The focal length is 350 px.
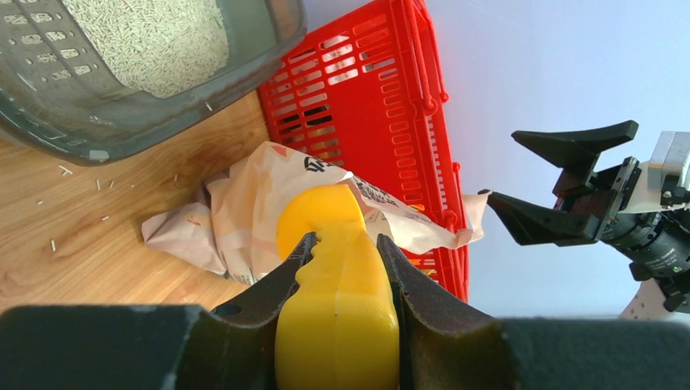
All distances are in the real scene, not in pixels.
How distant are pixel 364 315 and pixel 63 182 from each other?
28.9 centimetres

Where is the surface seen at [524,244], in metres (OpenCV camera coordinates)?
(0.197, 0.052, 0.398)

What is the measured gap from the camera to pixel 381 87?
1.422 ft

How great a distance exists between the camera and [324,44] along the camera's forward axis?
17.66 inches

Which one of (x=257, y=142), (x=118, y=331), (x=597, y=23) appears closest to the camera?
(x=118, y=331)

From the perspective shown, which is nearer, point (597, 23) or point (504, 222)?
point (504, 222)

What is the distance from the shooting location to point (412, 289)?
0.286ft

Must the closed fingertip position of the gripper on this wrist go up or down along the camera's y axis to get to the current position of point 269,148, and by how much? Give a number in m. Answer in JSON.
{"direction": "up", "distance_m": 0.065}

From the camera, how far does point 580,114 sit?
662mm

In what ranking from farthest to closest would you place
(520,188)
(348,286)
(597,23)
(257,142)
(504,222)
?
(520,188) → (597,23) → (257,142) → (504,222) → (348,286)

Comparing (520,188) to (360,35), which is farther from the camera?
(520,188)

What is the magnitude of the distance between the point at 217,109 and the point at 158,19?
0.404 ft

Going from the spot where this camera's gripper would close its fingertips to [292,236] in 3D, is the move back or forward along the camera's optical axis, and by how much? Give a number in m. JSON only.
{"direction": "forward", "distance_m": 0.026}

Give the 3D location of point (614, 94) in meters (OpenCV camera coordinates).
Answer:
(0.480, -0.189, 0.634)

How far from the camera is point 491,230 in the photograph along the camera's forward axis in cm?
81.4

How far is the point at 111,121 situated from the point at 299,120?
0.972 feet

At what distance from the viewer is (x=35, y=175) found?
0.243 metres

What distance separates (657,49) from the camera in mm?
590

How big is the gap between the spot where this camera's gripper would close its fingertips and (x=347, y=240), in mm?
23

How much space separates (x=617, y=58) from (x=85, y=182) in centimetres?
79.1

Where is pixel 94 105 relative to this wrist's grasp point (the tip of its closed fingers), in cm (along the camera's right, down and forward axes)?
(-15.2, -7.3, 5.8)

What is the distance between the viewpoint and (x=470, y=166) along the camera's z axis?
2.503 ft

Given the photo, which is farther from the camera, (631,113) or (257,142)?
(631,113)

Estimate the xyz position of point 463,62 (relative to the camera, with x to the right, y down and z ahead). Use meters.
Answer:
(0.218, -0.264, 0.683)

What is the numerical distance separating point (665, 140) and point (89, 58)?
0.445 m

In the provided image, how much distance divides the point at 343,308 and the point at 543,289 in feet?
3.003

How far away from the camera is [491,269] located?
85.2 cm
